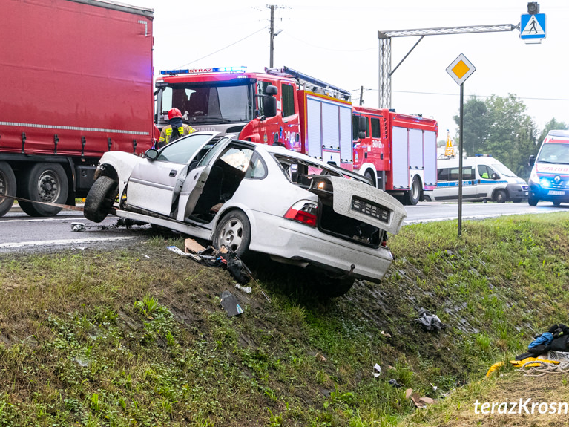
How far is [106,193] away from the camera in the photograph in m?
9.68

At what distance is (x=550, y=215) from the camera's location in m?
19.4

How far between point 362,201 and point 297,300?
4.61 ft

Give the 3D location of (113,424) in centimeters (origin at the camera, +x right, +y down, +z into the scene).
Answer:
(-107, 133, 449)

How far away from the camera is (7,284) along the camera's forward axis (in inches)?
222

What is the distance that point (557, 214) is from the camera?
19945 millimetres

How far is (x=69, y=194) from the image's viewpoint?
553 inches

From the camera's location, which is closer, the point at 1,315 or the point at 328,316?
the point at 1,315

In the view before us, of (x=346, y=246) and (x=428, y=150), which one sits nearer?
(x=346, y=246)

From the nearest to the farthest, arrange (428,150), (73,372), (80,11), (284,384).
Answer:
(73,372) → (284,384) → (80,11) → (428,150)

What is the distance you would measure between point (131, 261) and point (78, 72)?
291 inches

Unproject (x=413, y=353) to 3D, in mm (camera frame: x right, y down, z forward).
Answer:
(1512, 1643, 8344)

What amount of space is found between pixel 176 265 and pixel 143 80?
8.06m

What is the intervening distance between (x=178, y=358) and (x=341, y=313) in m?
3.06

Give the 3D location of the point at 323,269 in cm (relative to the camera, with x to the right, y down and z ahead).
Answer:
(40, 57, 729)

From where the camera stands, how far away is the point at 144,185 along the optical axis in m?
9.17

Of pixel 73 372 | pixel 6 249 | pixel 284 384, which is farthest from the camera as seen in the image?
pixel 6 249

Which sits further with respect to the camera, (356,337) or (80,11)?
(80,11)

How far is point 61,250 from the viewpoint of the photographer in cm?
759

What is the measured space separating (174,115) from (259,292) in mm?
5758

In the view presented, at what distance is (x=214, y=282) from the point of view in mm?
7078

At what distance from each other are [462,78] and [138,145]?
6559 mm

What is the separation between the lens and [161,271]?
6916mm
